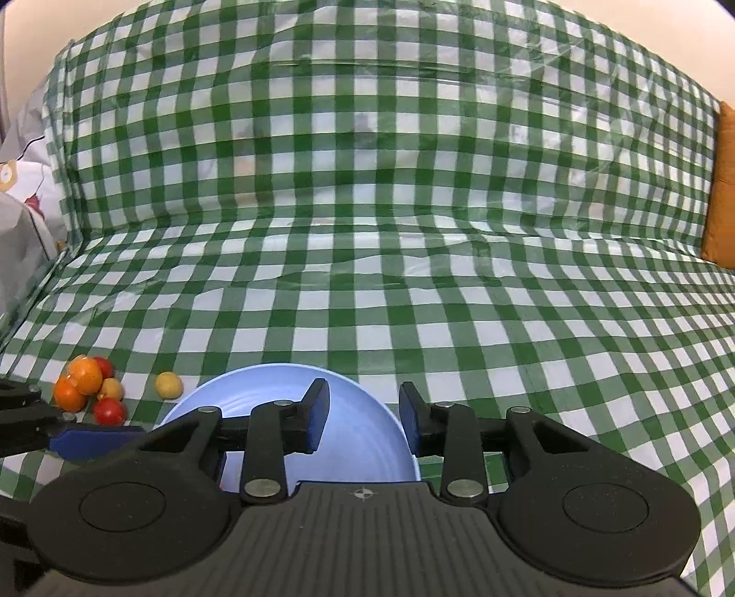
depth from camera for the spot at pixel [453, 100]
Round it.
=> 44 cm.
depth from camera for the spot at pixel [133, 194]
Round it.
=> 47 cm.
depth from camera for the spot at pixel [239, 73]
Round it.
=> 40 cm.
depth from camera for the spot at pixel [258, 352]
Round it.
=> 32 cm.
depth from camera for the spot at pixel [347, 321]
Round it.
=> 36 cm.
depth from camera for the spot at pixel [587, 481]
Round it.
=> 5 cm.
